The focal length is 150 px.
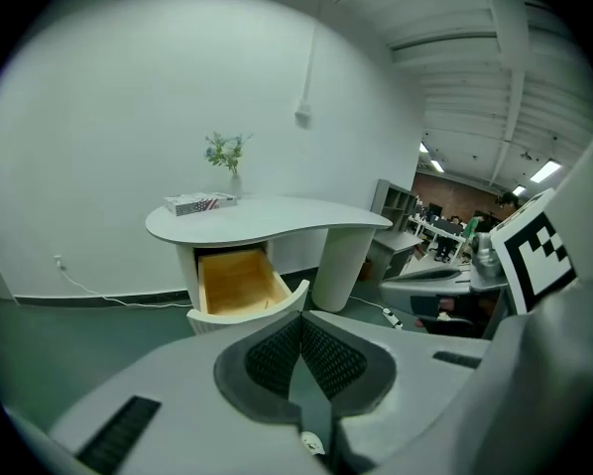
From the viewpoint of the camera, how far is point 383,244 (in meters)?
1.336

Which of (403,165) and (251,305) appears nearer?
(251,305)

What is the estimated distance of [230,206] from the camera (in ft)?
1.837

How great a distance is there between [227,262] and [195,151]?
60.6 centimetres

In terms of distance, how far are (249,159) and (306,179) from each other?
41.1cm

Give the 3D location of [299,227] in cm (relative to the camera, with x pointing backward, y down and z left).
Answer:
(-45.4, -3.0, -1.1)

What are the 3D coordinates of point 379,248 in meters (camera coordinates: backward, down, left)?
(-1.375, 0.107, -0.823)

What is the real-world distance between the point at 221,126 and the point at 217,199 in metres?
0.459

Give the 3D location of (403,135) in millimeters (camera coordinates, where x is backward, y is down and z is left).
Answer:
(-1268, -1141, -1184)

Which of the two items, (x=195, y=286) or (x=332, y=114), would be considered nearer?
(x=195, y=286)

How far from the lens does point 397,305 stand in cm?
13.3

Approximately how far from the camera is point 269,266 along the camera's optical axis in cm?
46.4

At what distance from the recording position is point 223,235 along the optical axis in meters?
0.332

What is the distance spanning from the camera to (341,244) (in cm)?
82.8

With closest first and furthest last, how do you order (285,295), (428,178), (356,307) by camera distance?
(285,295), (356,307), (428,178)

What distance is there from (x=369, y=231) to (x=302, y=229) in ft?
1.623

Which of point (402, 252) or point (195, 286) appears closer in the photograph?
point (195, 286)

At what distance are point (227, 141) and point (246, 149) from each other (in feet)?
0.697

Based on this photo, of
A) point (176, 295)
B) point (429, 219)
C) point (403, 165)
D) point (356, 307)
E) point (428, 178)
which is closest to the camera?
point (176, 295)

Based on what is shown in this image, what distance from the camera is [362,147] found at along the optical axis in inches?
43.03

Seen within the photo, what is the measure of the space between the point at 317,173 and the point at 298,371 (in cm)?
122.9

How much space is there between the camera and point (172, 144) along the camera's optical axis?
1.767ft

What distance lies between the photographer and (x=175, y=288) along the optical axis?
2.760 ft
